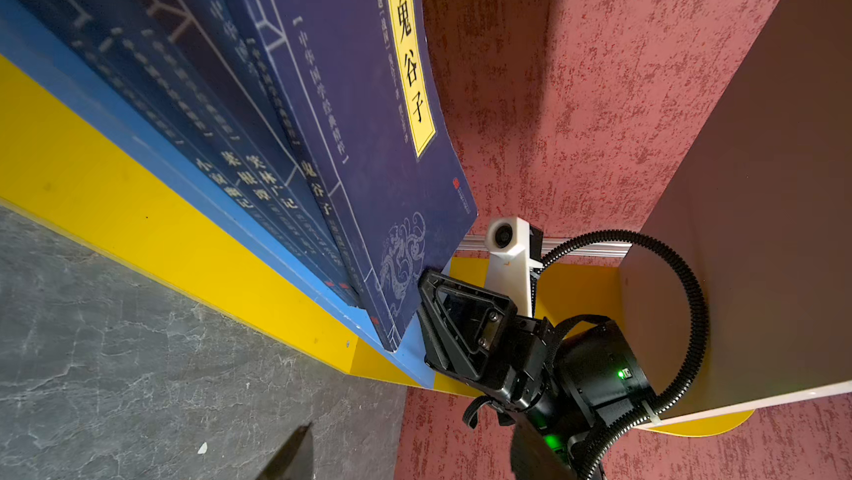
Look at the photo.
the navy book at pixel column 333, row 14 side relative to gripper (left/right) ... left
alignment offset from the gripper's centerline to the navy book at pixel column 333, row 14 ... left: 26 millimetres / up: 104 millimetres
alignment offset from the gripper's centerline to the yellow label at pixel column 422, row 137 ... right: 8 millimetres / up: 54 millimetres
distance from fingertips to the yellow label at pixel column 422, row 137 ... 155 millimetres
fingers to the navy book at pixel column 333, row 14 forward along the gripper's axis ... 75 millimetres
